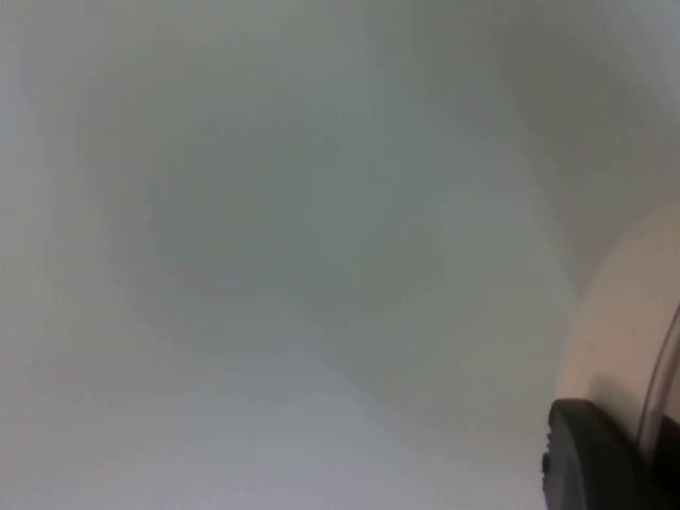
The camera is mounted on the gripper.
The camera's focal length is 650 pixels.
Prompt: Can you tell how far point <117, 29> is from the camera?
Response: 229 mm

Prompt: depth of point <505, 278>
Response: 232 mm

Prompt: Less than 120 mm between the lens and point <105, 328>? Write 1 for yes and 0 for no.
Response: 0

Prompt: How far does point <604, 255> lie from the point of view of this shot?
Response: 231 mm

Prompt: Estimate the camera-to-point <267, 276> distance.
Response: 233 mm

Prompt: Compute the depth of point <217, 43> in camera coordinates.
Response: 228 mm

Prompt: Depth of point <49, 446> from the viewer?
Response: 238 mm

